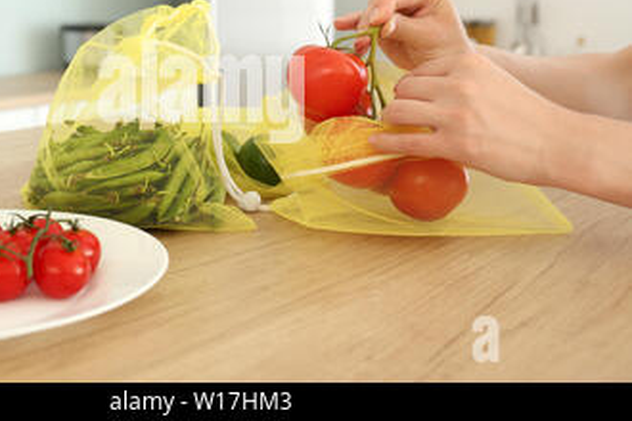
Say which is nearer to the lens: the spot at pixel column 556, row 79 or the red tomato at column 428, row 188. The red tomato at column 428, row 188.
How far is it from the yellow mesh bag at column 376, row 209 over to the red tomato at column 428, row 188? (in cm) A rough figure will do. Around 5 cm.
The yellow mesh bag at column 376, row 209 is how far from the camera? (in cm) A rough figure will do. Around 95 cm.
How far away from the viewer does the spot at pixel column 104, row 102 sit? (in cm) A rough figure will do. Around 93 cm.
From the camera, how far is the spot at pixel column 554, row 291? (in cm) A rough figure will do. Around 85 cm.
